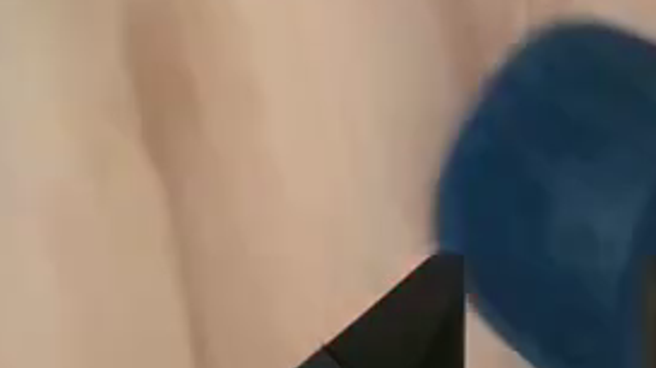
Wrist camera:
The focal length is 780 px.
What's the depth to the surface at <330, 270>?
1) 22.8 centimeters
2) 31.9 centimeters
2) 31.9 centimeters
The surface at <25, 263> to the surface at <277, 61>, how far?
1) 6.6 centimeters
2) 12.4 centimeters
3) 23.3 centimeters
2) 12.4 centimeters
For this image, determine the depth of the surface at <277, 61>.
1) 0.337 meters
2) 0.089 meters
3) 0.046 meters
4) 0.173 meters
1) 0.337 meters
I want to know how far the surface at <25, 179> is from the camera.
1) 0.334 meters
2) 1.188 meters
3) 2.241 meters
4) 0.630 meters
1) 0.334 meters
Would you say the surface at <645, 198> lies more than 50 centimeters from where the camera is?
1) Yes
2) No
2) No
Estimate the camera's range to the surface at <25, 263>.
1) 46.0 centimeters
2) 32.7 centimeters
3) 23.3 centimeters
2) 32.7 centimeters
